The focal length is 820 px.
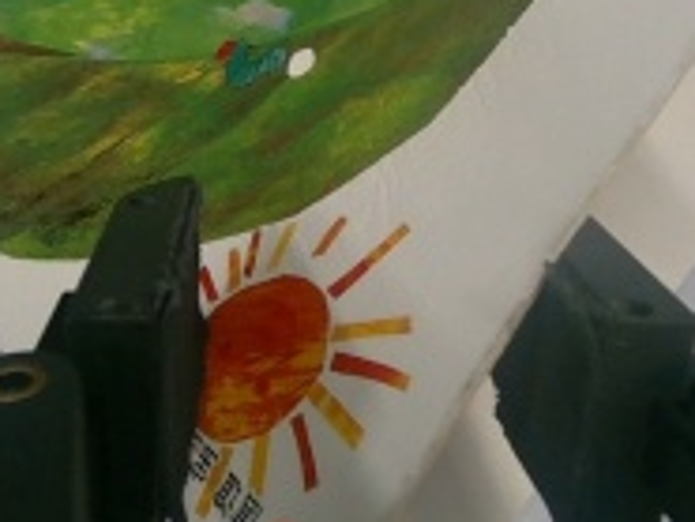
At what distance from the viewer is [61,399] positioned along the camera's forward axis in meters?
0.068

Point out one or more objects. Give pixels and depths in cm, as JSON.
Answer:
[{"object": "cover", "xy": [227, 54], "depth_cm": 16.3}]

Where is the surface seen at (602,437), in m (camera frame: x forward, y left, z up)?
(0.078, -0.023, -0.016)

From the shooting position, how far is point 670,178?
0.157m

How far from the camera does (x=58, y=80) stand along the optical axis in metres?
0.173

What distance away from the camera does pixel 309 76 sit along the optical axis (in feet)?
0.469

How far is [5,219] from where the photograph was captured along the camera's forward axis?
16.1cm

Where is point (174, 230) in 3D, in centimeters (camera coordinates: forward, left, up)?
(8.9, 1.9, 0.3)

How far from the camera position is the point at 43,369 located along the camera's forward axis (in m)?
0.071

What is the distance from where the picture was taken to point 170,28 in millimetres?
171

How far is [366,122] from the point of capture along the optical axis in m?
0.120

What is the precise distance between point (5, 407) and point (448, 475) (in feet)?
0.294
